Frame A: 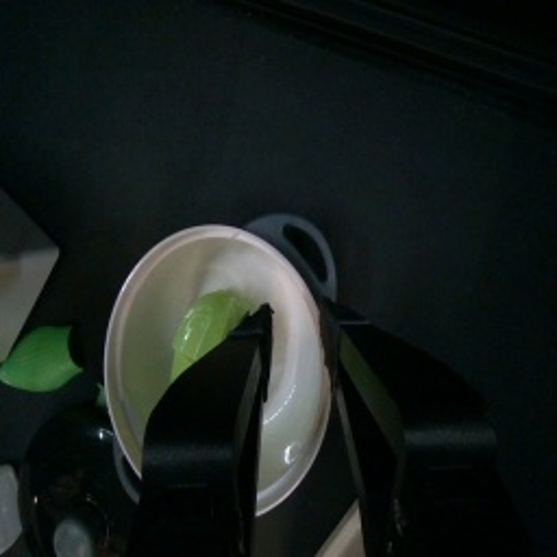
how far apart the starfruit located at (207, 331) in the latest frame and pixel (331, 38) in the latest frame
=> roughly 5.6 inches
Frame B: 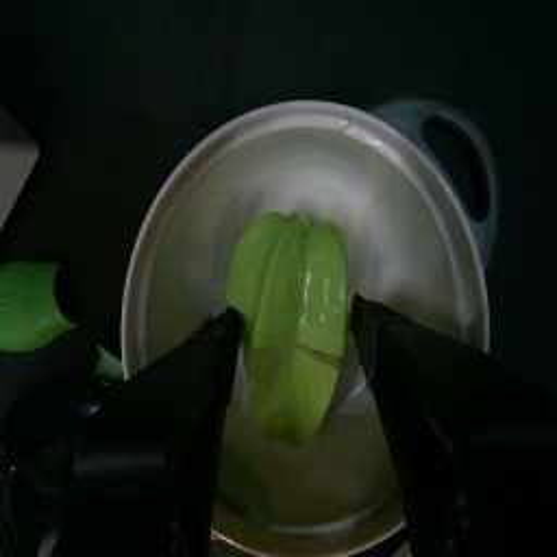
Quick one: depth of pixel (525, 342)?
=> roughly 5.9 inches
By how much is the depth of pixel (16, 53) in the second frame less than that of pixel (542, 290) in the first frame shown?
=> 2.2 inches
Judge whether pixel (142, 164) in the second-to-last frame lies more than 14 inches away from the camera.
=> no
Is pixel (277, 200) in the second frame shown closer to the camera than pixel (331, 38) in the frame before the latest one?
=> yes
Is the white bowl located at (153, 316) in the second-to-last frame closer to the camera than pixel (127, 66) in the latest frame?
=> no
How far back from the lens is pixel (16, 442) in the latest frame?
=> roughly 6.3 inches
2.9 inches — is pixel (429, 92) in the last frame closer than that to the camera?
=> no
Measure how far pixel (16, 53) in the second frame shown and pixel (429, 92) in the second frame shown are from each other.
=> roughly 6.7 inches
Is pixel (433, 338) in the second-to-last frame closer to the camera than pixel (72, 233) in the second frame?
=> no
